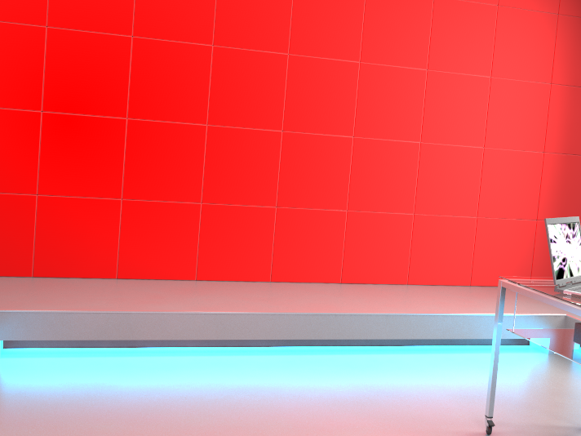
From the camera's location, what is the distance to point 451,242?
204 inches

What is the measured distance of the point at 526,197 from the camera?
532 centimetres

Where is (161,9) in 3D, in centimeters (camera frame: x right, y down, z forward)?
(-79, -128, 438)

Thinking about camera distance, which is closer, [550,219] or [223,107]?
[550,219]

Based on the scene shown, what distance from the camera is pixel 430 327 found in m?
4.30

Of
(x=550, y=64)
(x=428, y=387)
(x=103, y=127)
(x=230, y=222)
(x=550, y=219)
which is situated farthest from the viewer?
(x=550, y=64)

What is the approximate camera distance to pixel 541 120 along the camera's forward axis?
527 cm

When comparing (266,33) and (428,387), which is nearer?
(428,387)

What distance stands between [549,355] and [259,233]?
6.43 feet

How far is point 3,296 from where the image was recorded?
12.6 feet

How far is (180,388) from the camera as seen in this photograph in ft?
11.3

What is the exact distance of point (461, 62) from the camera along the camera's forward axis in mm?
5025

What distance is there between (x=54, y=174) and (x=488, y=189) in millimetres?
2979

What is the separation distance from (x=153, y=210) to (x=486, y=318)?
2.14 m

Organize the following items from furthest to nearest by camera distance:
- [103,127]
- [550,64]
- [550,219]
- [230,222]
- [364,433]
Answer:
1. [550,64]
2. [230,222]
3. [103,127]
4. [364,433]
5. [550,219]

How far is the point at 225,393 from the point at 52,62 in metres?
2.22

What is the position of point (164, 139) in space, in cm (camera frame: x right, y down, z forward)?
(-79, -49, 448)

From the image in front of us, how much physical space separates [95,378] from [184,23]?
2211mm

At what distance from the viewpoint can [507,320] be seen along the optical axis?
175 inches

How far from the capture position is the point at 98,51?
4.30m

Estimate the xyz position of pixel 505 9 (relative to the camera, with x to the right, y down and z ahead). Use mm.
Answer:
(1515, -1470, 5074)

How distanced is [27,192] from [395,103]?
2452 millimetres

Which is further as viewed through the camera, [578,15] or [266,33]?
[578,15]
